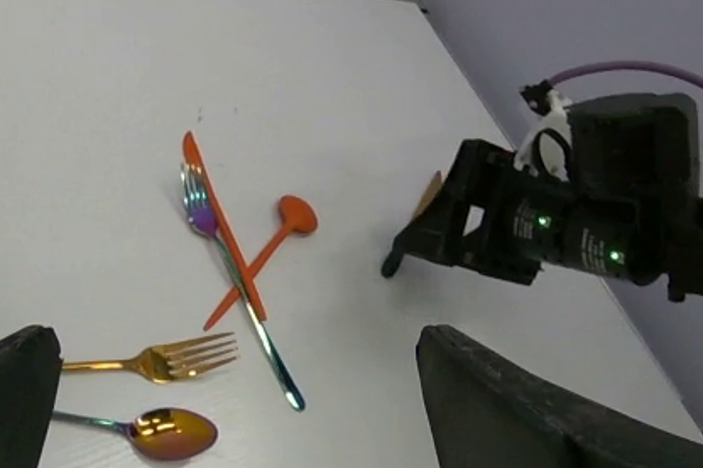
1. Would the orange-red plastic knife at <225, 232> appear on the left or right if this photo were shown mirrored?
right
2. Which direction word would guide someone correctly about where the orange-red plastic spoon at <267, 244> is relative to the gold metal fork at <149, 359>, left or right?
right
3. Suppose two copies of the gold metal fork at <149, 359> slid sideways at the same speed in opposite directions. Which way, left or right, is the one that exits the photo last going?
right
